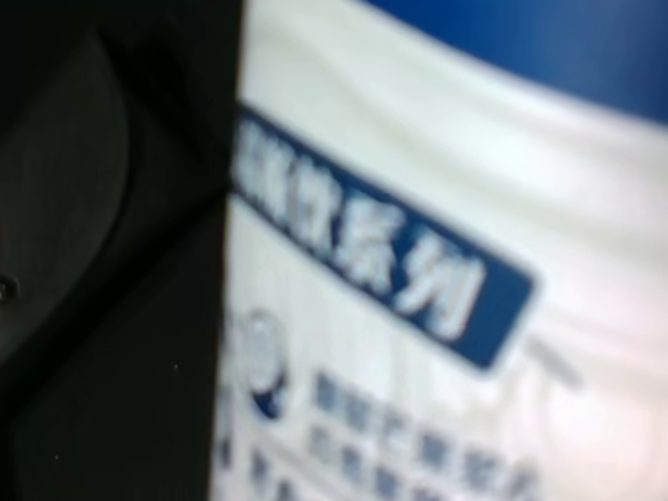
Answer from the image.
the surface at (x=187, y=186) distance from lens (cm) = 33.5
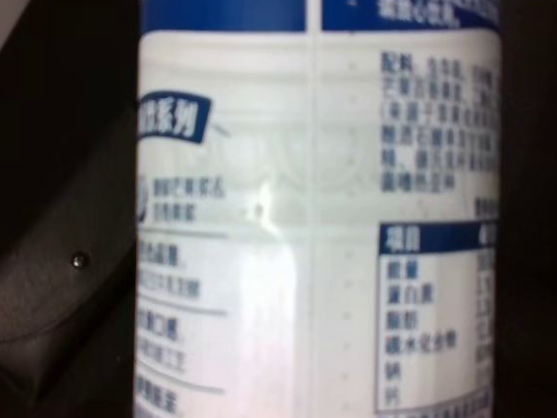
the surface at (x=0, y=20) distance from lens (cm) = 41.5
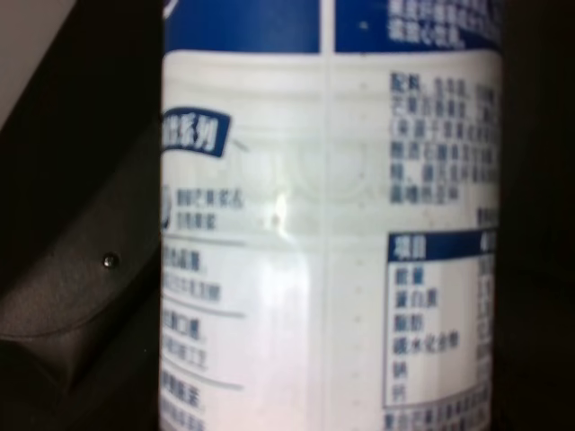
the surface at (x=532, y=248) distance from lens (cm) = 29.0
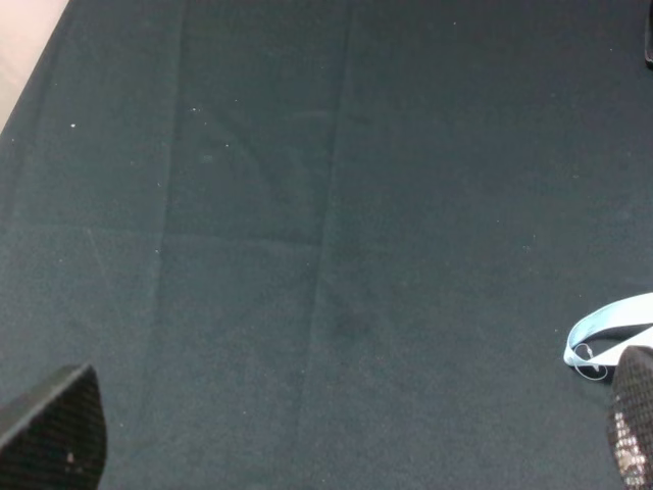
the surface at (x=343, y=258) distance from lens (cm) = 39.4
